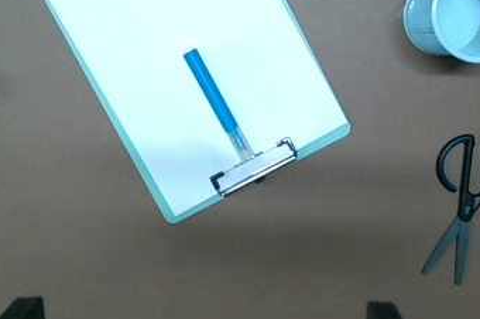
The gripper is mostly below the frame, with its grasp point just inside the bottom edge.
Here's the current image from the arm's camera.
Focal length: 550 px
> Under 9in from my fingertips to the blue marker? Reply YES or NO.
NO
